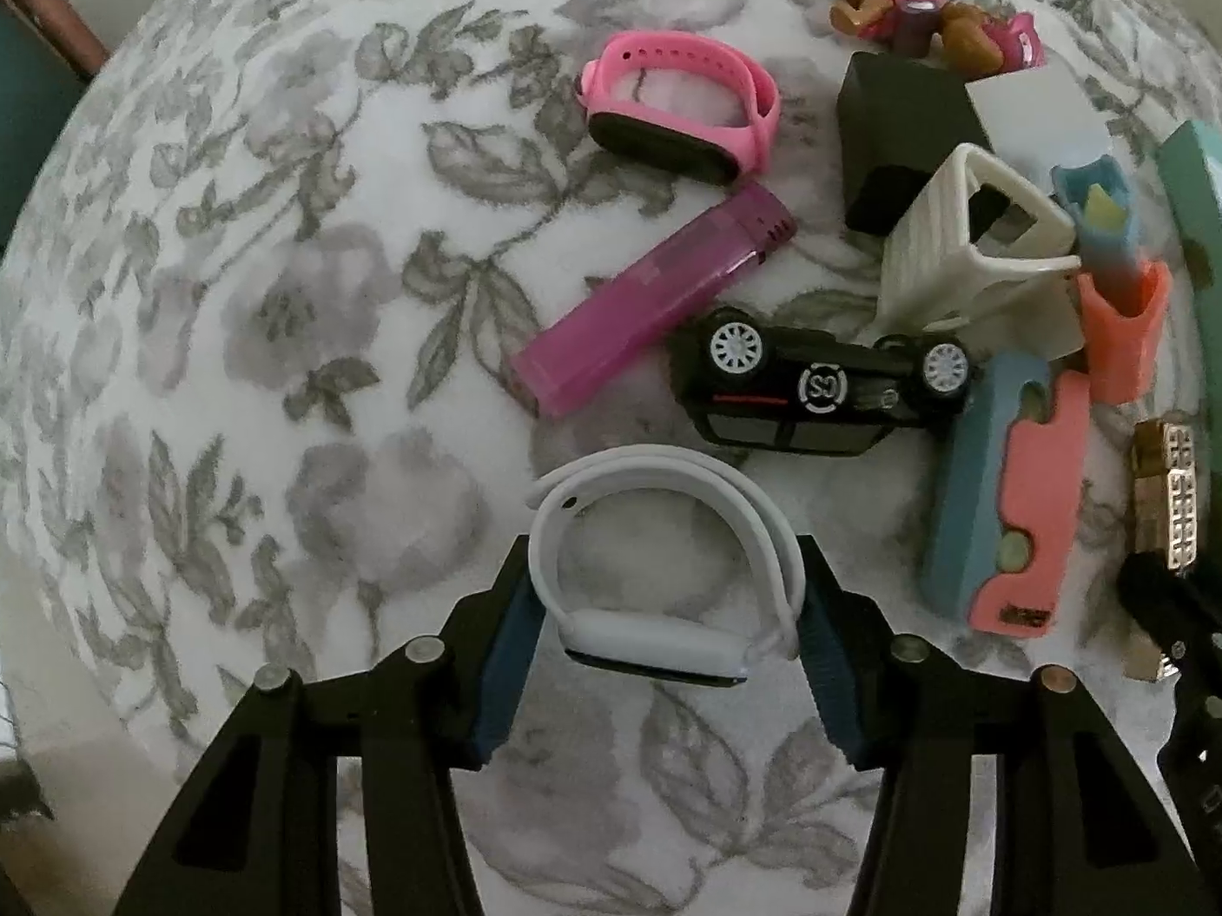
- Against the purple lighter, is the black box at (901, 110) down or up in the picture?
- up
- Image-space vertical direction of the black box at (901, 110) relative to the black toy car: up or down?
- up
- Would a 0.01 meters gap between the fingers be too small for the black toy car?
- yes
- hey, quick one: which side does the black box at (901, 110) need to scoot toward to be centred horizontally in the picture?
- left
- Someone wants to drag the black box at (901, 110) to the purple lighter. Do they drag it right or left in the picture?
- left
